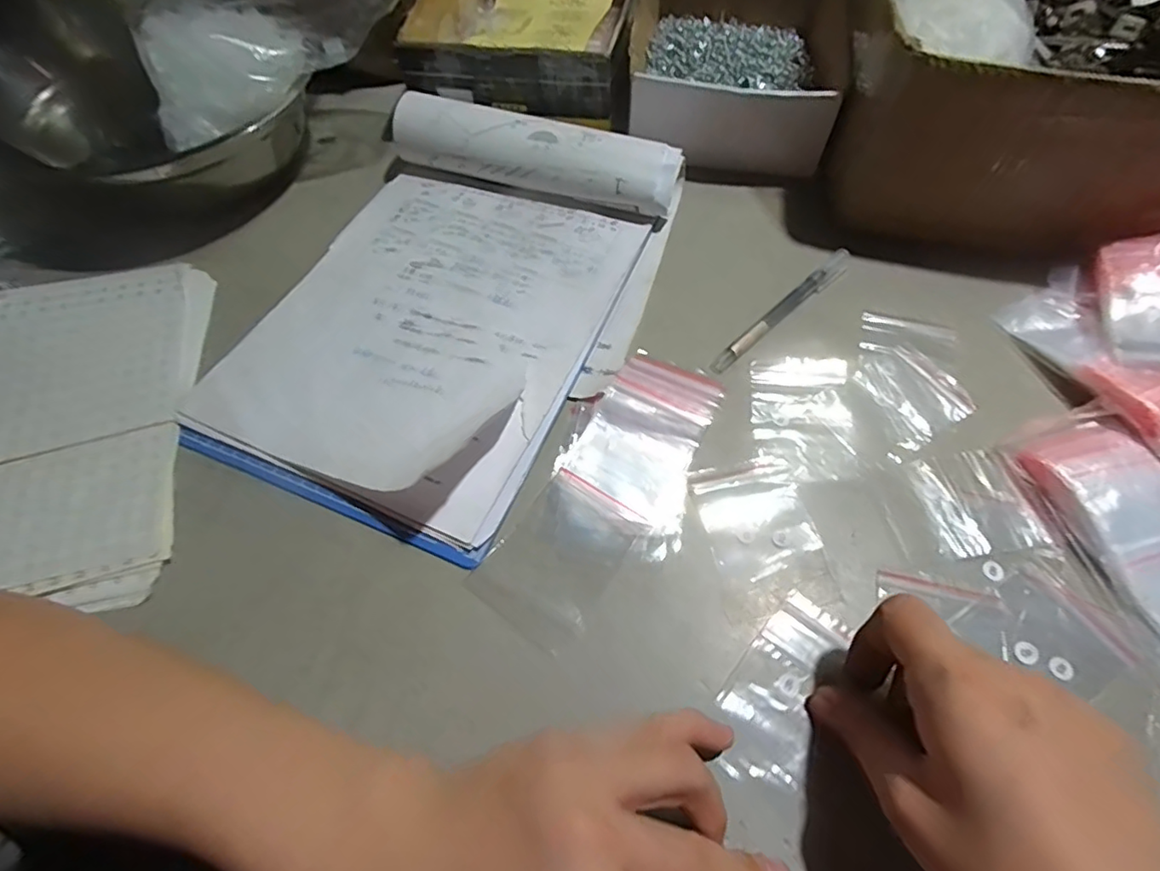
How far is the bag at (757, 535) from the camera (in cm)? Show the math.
Edges: (735, 466), (783, 593)
Actual size ≈ 7.4 cm
Size in pixels = √((783 - 735)² + (593 - 466)²) = 136 px
Focal length ≈ 570 px
Distance from the camera = focal length × actual size / size in pixels = 570 × 7.4 / 136 = 31.0 cm
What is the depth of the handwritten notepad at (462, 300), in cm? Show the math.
Edges: (592, 128), (322, 505)
Actual size ≈ 31.2 cm
Size in pixels = √((592 - 322)² + (505 - 128)²) = 464 px
Distance from the camera = focal length × actual size / size in pixels = 570 × 31.2 / 464 = 38.3 cm
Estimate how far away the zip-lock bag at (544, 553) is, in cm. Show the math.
Edges: (609, 506), (511, 624)
Actual size ≈ 8.3 cm
Size in pixels = √((609 - 511)² + (624 - 506)²) = 153 px
Distance from the camera = focal length × actual size / size in pixels = 570 × 8.3 / 153 = 30.9 cm
